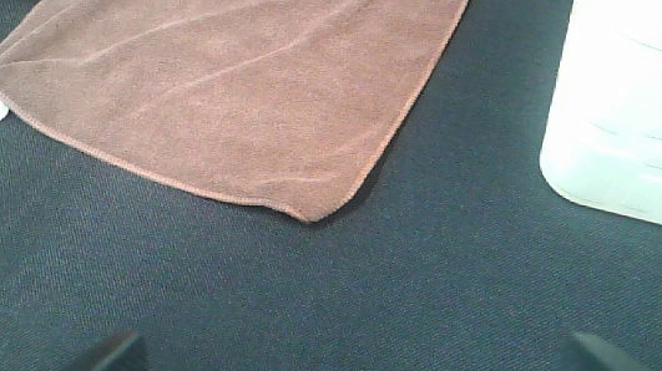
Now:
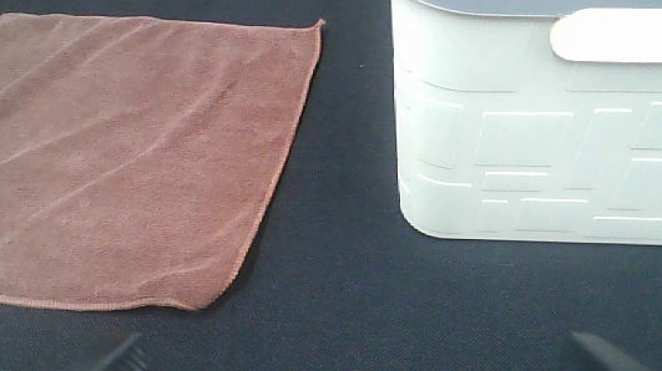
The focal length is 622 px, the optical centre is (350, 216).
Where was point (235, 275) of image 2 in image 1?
[351, 196]
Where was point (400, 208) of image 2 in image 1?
[539, 162]
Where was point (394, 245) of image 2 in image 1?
[523, 200]
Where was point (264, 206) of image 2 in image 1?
[394, 129]
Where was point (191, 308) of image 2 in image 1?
[303, 218]
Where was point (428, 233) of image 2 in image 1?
[564, 196]
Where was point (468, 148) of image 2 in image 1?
[643, 115]
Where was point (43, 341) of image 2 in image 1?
[161, 218]
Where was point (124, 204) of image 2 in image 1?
[255, 98]
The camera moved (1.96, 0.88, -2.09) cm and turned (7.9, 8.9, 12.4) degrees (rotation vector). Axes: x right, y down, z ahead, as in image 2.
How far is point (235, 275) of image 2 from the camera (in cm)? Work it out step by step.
Match in image 1: (351, 196)
Lens distortion: small
Without the rotation = (351, 196) rotated by (-7.9, -8.9, -12.4) degrees = (259, 293)
Disparity in x = 259 − 235 = 24 px
Pixels from centre = 259 − 350 = -91 px
Depth = (focal length × move right − pixels from centre × move ahead) / disparity = (622 × 1.96 − (-91) × (-2.09)) / 24 = (1219.12 − 190.19) / 24 = 1028.93 / 24 = 42.9 cm
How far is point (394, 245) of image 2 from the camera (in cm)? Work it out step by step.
Match in image 1: (523, 200)
Lens distortion: small
Without the rotation = (523, 200) rotated by (-7.9, -8.9, -12.4) degrees = (425, 259)
Disparity in x = 425 − 394 = 31 px
Pixels from centre = 425 − 350 = 75 px
Depth = (focal length × move right − pixels from centre × move ahead) / disparity = (622 × 1.96 − 75 × (-2.09)) / 31 = (1219.12 − (-156.75)) / 31 = 1375.87 / 31 = 44.4 cm
